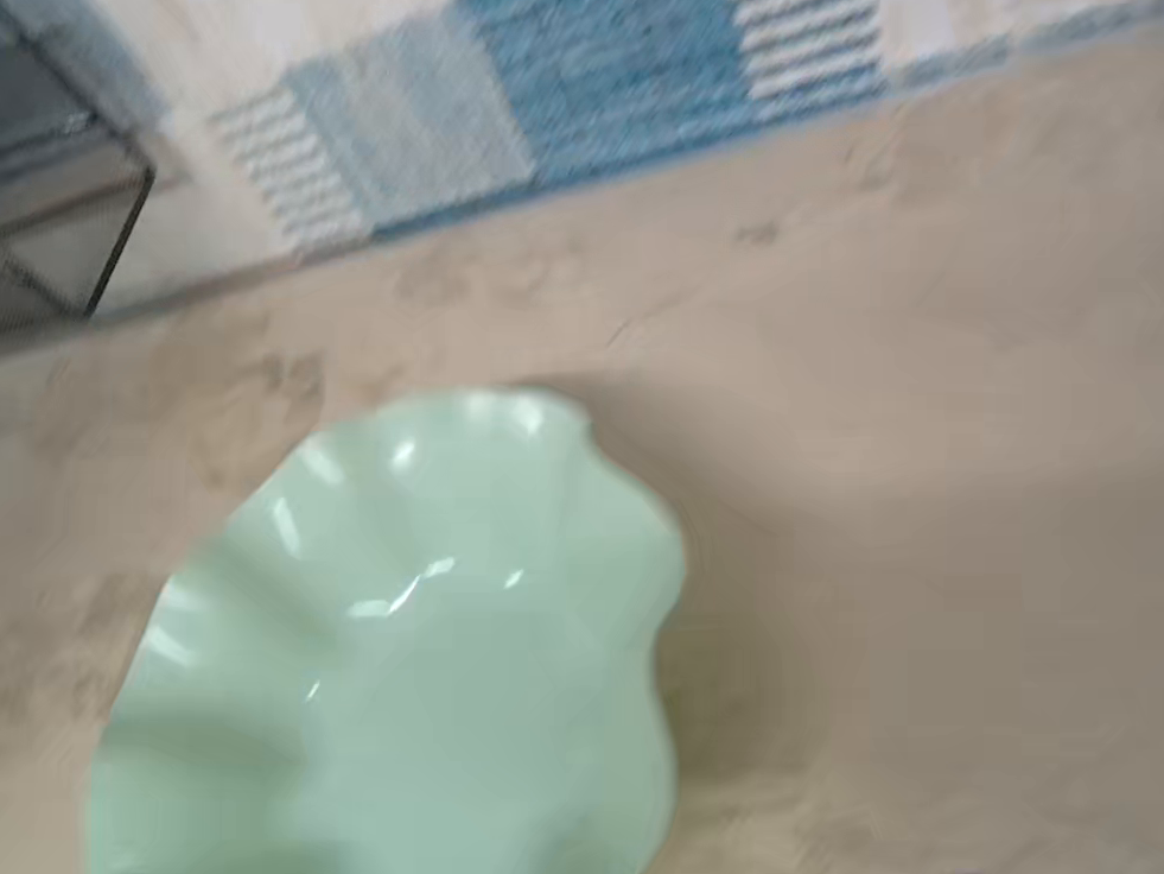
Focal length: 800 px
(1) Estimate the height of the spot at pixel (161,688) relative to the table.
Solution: about 54 millimeters
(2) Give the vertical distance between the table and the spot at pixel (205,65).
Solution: about 121 millimeters
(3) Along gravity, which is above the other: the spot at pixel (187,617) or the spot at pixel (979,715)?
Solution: the spot at pixel (187,617)
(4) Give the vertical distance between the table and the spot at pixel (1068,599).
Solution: about 0 millimeters
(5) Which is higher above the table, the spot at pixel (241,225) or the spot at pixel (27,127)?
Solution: the spot at pixel (27,127)
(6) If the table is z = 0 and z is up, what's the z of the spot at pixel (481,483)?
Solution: about 41 millimeters
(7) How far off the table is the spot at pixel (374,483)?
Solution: about 49 millimeters
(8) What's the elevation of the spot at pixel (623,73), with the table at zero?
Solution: about 35 millimeters
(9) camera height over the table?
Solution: about 272 millimeters
